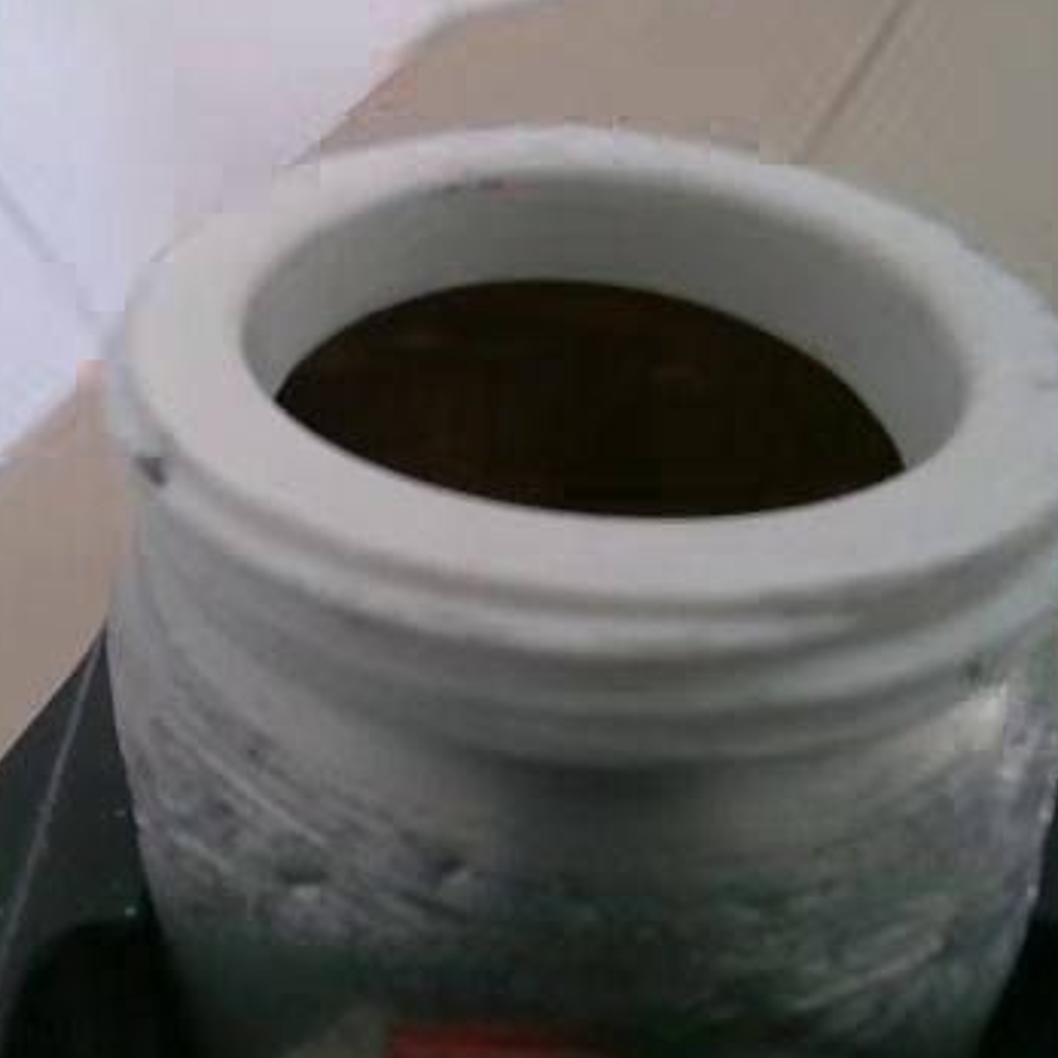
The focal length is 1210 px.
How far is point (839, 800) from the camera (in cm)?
5.2
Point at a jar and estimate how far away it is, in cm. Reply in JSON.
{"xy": [678, 794], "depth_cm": 5.0}
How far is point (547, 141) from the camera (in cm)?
6.5
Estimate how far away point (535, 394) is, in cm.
7.1
